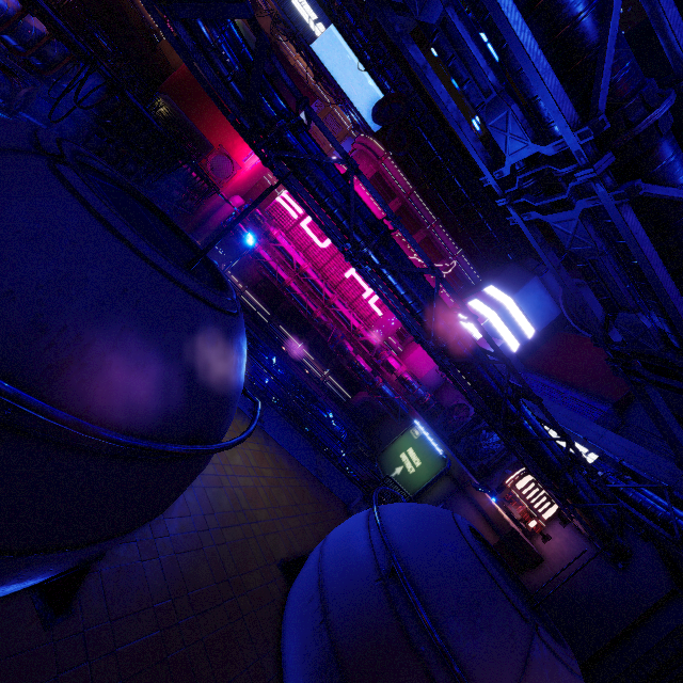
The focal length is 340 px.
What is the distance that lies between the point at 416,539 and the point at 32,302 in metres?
8.82

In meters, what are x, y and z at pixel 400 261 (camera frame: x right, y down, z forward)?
(2.41, -3.24, 13.91)

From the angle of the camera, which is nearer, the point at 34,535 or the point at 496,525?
the point at 34,535

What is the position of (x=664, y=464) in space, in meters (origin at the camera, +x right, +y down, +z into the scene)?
(18.79, 7.17, 19.88)

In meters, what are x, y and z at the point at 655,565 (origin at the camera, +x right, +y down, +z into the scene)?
(15.43, 10.98, 16.77)

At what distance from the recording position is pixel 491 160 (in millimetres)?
7023

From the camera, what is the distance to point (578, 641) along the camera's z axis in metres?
16.6

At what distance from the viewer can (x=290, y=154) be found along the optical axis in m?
11.5

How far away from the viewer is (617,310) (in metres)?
7.80

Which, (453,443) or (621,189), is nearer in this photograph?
(621,189)

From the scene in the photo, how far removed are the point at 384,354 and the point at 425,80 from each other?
33272 millimetres

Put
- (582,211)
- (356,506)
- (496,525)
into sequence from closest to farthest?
(582,211), (356,506), (496,525)

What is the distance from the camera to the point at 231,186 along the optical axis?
47.5 metres

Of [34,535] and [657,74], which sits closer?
[34,535]

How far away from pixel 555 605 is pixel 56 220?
2583cm

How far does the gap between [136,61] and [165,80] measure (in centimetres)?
441

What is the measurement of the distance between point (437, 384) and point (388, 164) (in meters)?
27.2

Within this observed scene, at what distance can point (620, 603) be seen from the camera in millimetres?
16625

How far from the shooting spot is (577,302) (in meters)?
7.94

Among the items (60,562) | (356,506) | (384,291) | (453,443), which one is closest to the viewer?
(60,562)

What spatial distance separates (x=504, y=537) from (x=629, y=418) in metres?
20.6

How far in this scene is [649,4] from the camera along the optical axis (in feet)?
15.9

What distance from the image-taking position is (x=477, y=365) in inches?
563
